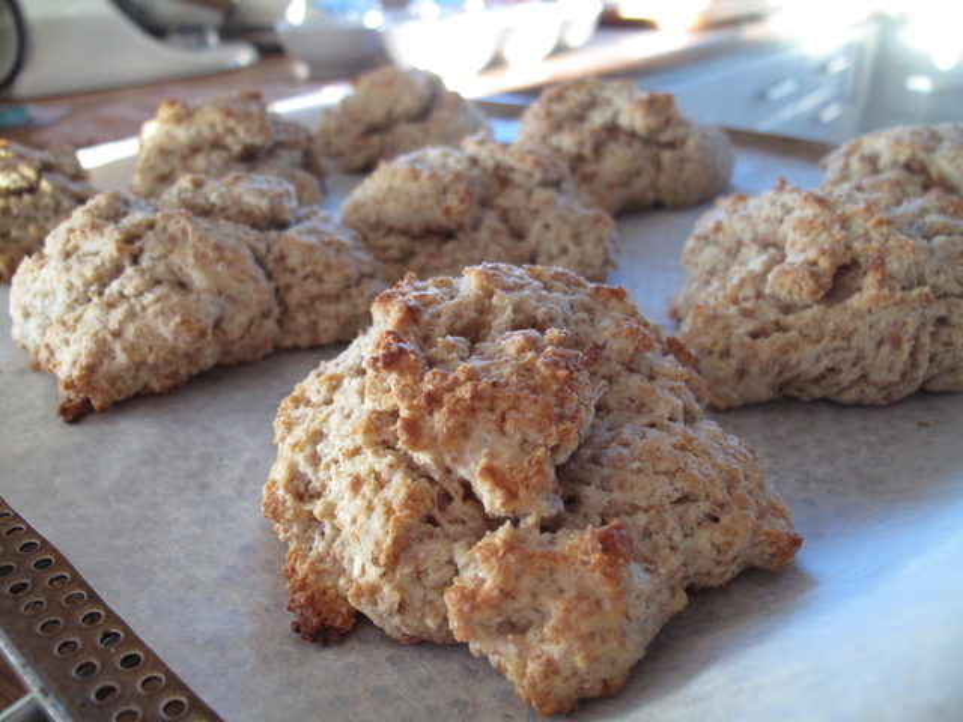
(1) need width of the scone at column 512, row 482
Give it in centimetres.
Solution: About 7.5 cm
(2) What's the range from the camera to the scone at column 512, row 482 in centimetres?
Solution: About 17.8 cm
